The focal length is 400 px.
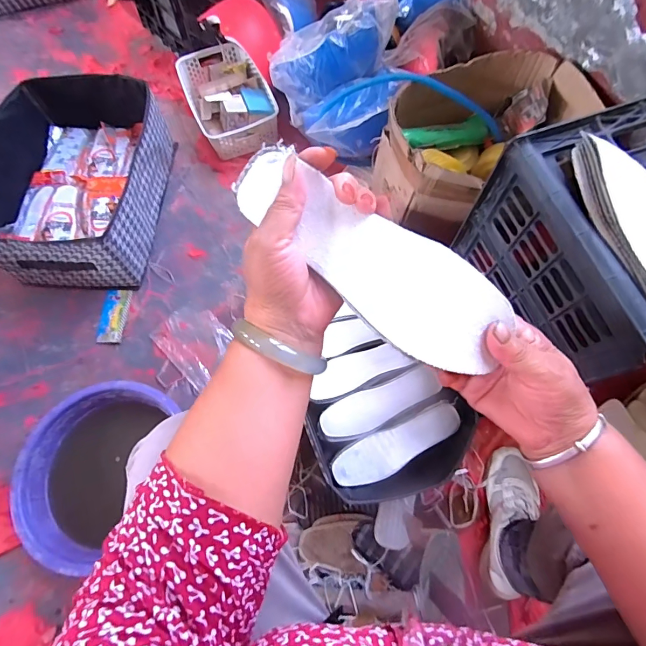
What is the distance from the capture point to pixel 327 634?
0.849ft

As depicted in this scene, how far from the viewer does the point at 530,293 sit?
20.55 inches

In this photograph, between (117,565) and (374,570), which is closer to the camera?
(117,565)

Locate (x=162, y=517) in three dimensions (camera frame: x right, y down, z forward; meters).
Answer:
(-0.098, 0.119, 0.250)

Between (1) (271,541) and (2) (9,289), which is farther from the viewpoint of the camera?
(2) (9,289)

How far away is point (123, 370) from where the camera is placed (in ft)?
2.83

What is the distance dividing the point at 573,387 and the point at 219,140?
3.127 ft

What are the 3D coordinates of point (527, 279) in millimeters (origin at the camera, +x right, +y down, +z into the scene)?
(266, -56, 519)

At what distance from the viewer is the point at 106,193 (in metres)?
0.91

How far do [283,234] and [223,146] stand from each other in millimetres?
851

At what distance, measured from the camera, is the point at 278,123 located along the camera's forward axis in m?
1.03

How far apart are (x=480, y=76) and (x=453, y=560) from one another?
896 millimetres

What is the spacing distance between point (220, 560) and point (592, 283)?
1.355 ft

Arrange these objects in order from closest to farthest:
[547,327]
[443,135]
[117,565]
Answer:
[117,565]
[547,327]
[443,135]

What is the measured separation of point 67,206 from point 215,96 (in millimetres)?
430

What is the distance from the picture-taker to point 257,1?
1.00m

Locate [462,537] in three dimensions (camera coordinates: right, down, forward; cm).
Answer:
(25.2, 38.6, 73.0)

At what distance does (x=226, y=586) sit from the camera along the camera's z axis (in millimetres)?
251

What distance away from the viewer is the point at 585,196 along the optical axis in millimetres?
415

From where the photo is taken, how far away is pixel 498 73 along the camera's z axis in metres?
0.80

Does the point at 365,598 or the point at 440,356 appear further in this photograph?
the point at 365,598

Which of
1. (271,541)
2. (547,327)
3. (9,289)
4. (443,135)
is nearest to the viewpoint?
(271,541)

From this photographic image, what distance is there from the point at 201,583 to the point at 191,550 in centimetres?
2.1
